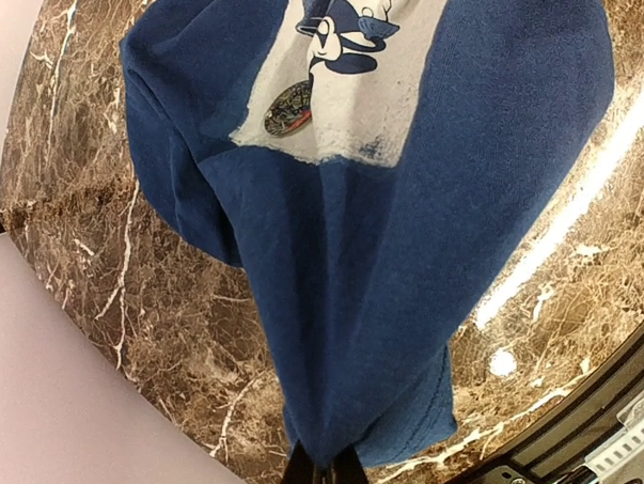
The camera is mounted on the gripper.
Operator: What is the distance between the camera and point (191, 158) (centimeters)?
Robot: Somewhere near 23.4 cm.
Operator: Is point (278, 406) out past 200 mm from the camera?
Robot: yes
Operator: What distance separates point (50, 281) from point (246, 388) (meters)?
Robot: Roughly 0.323 m.
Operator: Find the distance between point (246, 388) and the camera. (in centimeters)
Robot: Approximately 32.8 cm.
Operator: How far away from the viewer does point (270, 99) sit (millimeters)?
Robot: Point (270, 99) sits about 210 mm away.
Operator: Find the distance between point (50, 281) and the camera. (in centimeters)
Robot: Maybe 40.8 cm.
